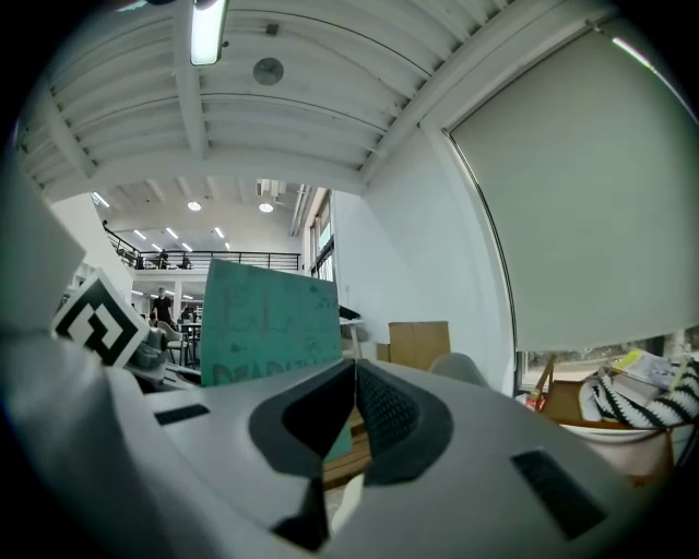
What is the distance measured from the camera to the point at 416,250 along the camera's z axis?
1307 millimetres

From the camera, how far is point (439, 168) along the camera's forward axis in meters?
1.03

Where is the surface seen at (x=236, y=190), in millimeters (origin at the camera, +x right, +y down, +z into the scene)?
(-4536, -3511, 5101)

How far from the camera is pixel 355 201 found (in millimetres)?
2334

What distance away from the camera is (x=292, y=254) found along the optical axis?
6.95 metres

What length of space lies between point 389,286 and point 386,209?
0.84 metres

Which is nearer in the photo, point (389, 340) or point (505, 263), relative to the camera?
point (505, 263)

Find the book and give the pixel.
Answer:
(268,317)

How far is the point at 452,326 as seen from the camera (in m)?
1.00

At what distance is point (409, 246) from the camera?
138.7cm

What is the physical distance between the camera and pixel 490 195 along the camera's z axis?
0.87 m

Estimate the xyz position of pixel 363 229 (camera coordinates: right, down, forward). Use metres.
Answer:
(0.133, -0.682, 2.133)

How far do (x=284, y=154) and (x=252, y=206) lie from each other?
6275mm

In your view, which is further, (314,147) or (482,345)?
(314,147)

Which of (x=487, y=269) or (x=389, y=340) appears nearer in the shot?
(x=487, y=269)

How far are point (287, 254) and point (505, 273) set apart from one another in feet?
23.72

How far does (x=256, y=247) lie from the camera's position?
6267 millimetres

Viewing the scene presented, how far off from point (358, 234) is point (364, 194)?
55.0 cm
